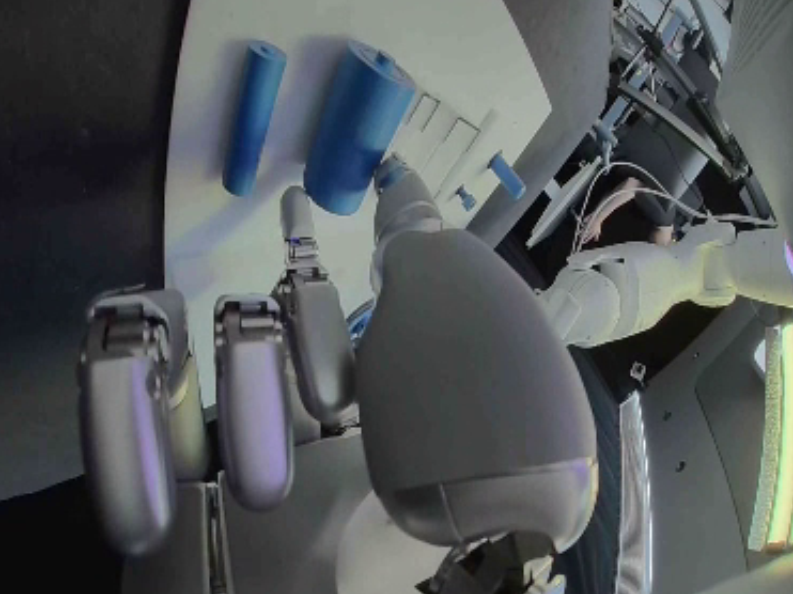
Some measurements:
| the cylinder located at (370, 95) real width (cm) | 3 |
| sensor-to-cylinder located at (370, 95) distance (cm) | 10 |
